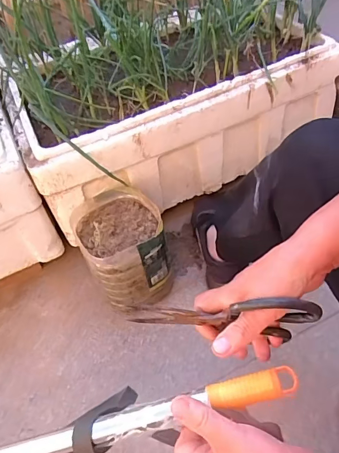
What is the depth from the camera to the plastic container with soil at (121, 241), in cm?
75.9
